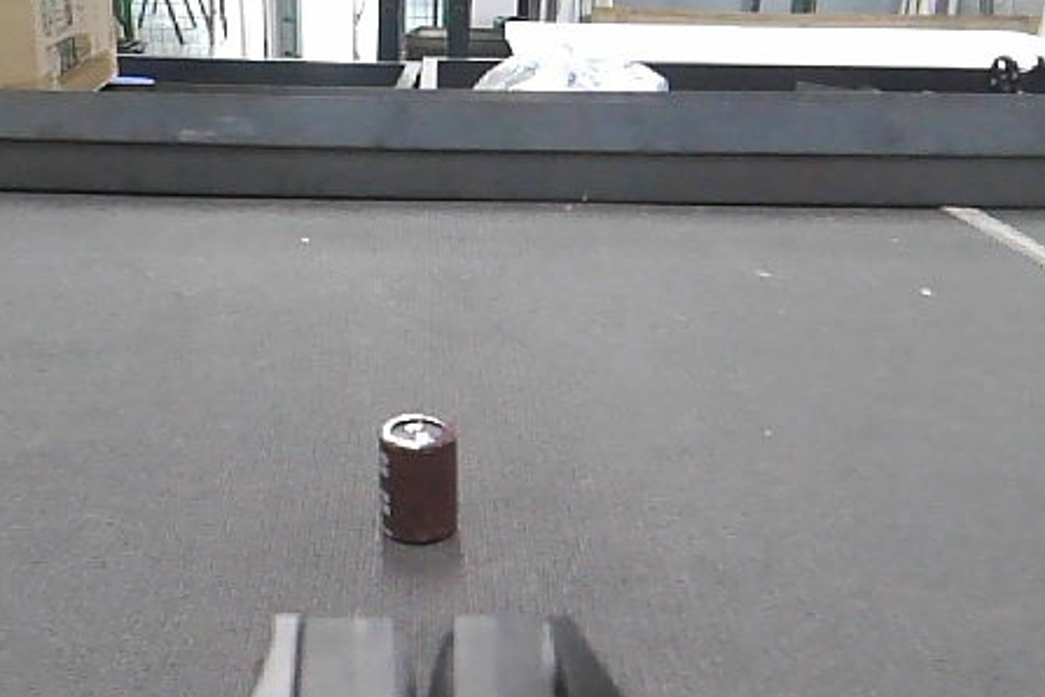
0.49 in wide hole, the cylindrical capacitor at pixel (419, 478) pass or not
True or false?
false

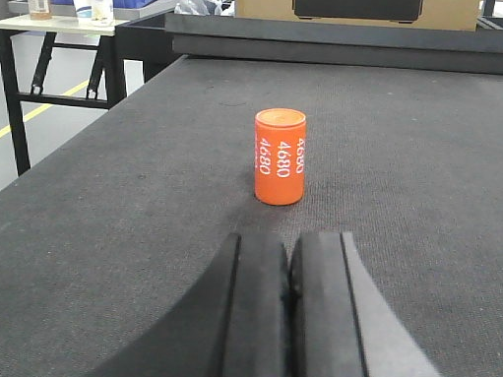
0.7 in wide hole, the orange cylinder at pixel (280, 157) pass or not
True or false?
false

